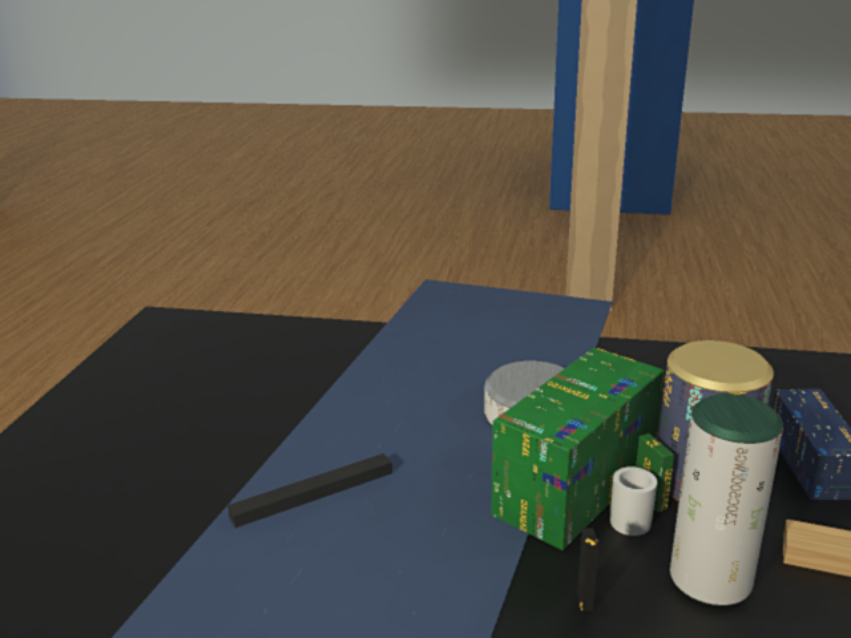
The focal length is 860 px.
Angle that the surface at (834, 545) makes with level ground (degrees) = 0
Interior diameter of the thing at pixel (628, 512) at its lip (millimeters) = 23
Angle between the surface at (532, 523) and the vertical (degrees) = 0
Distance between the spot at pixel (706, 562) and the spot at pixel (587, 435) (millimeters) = 110
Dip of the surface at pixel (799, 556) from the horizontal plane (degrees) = 89
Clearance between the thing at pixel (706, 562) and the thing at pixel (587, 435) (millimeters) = 66
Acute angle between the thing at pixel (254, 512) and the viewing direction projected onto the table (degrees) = 61
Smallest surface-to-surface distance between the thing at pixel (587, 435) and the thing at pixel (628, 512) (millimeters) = 6
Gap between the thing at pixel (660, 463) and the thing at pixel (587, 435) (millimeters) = 5
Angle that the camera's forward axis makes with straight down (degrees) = 64
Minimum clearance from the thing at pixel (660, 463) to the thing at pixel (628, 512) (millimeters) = 9
